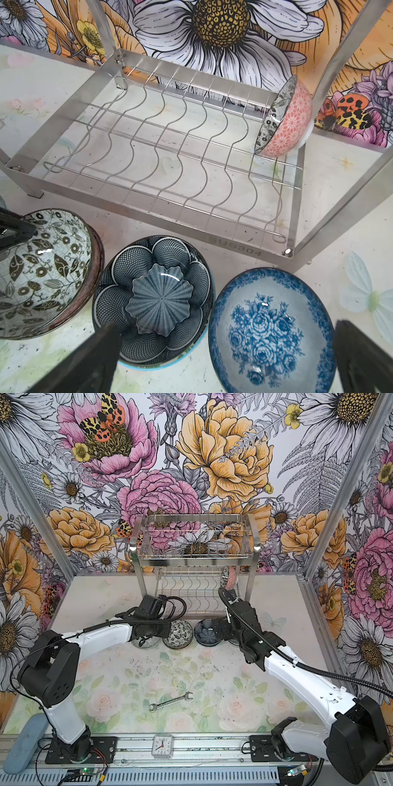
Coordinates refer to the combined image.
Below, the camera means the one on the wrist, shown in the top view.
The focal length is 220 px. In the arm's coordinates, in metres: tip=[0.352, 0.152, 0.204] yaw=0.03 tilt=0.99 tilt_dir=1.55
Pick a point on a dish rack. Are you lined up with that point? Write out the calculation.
Dish rack: pixel (235, 246)
Going straight down, the gripper lands at: (213, 339)
Offset right in the picture ≈ 0.025 m
Offset up in the picture ≈ 0.091 m
Picture right, in the arm's axes = (cos(yaw), sin(yaw)) = (cos(0.03), sin(0.03)) = (1.000, 0.030)
Picture up, in the arm's axes = (-sin(yaw), cos(yaw)) = (-0.030, 1.000)
Move = offset right × picture right + offset up × picture up = 0.025 × (1.000, 0.030) + 0.091 × (-0.030, 1.000) = (0.022, 0.092) m
Goal = tip + move = (0.352, 0.152) + (0.022, 0.092) = (0.374, 0.244) m
Distance to move = √(0.022² + 0.092²) = 0.095 m
Lined up (within 0.02 m)? 0.095 ≥ 0.02, so no
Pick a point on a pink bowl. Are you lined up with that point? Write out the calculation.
Pink bowl: pixel (288, 119)
Going straight down, the gripper lands at: (213, 339)
Offset right in the picture ≈ 0.090 m
Offset up in the picture ≈ 0.232 m
Picture right, in the arm's axes = (cos(yaw), sin(yaw)) = (cos(0.03), sin(0.03)) = (1.000, 0.030)
Picture up, in the arm's axes = (-sin(yaw), cos(yaw)) = (-0.030, 1.000)
Move = offset right × picture right + offset up × picture up = 0.090 × (1.000, 0.030) + 0.232 × (-0.030, 1.000) = (0.083, 0.235) m
Goal = tip + move = (0.352, 0.152) + (0.083, 0.235) = (0.435, 0.387) m
Distance to move = √(0.083² + 0.235²) = 0.249 m
Lined up (within 0.02 m)? 0.249 ≥ 0.02, so no
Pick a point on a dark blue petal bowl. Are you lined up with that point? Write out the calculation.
Dark blue petal bowl: pixel (157, 299)
Going straight down, the gripper lands at: (213, 339)
Offset right in the picture ≈ -0.065 m
Offset up in the picture ≈ 0.039 m
Picture right, in the arm's axes = (cos(yaw), sin(yaw)) = (cos(0.03), sin(0.03)) = (1.000, 0.030)
Picture up, in the arm's axes = (-sin(yaw), cos(yaw)) = (-0.030, 1.000)
Move = offset right × picture right + offset up × picture up = -0.065 × (1.000, 0.030) + 0.039 × (-0.030, 1.000) = (-0.066, 0.037) m
Goal = tip + move = (0.352, 0.152) + (-0.066, 0.037) = (0.286, 0.189) m
Distance to move = √((-0.066)² + 0.037²) = 0.076 m
Lined up (within 0.02 m)? 0.076 ≥ 0.02, so no
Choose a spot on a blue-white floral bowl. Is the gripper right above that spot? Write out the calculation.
Blue-white floral bowl: pixel (269, 329)
Going straight down, the gripper lands at: (213, 339)
Offset right in the picture ≈ 0.065 m
Offset up in the picture ≈ 0.009 m
Picture right, in the arm's axes = (cos(yaw), sin(yaw)) = (cos(0.03), sin(0.03)) = (1.000, 0.030)
Picture up, in the arm's axes = (-sin(yaw), cos(yaw)) = (-0.030, 1.000)
Move = offset right × picture right + offset up × picture up = 0.065 × (1.000, 0.030) + 0.009 × (-0.030, 1.000) = (0.065, 0.011) m
Goal = tip + move = (0.352, 0.152) + (0.065, 0.011) = (0.417, 0.163) m
Distance to move = √(0.065² + 0.011²) = 0.066 m
Lined up (within 0.02 m)? 0.066 ≥ 0.02, so no
